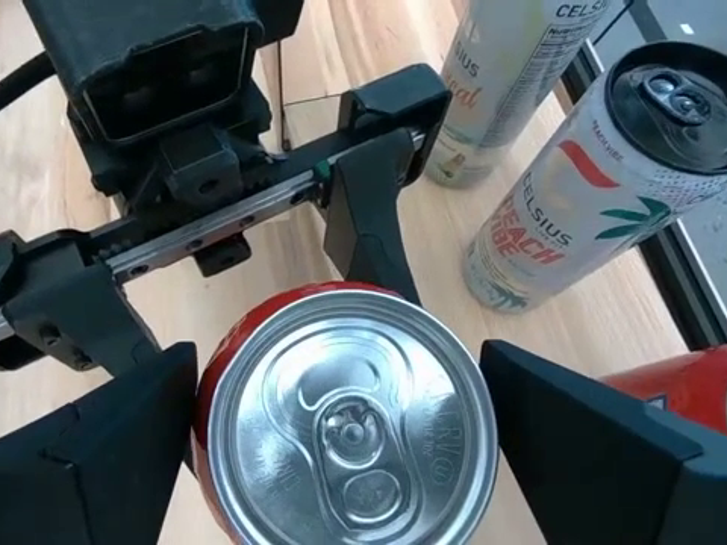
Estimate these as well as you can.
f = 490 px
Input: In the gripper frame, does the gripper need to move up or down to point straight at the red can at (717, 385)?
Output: down
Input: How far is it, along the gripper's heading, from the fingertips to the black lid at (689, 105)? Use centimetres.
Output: 7.9 centimetres
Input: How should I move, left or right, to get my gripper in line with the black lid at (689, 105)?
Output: right
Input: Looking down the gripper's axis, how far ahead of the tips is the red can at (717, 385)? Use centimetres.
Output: 5.0 centimetres
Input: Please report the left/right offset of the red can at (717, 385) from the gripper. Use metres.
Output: right 0.135 metres
